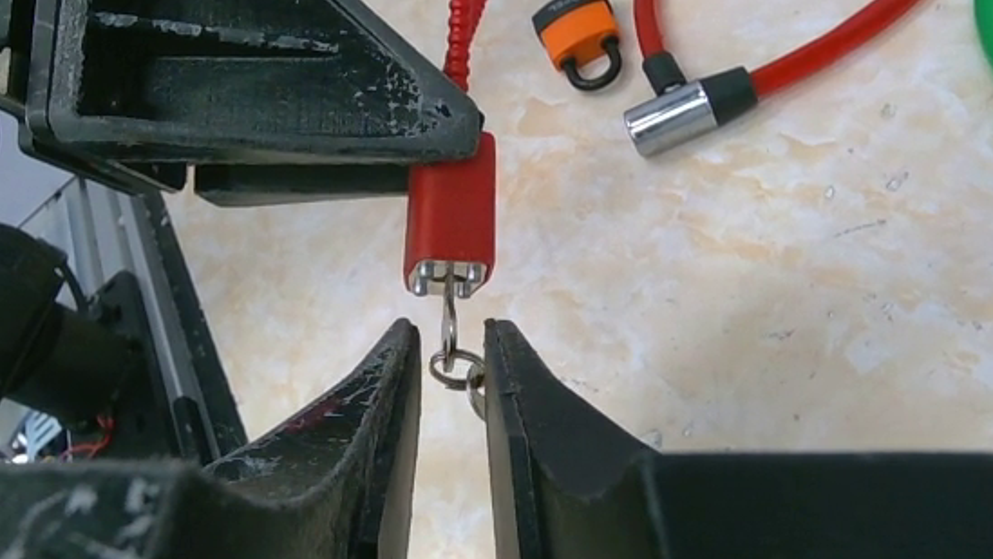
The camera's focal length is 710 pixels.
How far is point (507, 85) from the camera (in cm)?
44.4
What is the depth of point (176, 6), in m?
0.150
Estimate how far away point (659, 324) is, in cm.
30.7
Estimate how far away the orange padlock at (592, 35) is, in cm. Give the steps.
Real size: about 4.0 cm
Endpoints: (550, 56), (615, 24)
Size in pixels = sqrt((615 - 550)^2 + (56 - 24)^2) = 72 px
Distance from the camera = focal length * real size / size in pixels = 710 * 4.0 / 72 = 39.4 cm
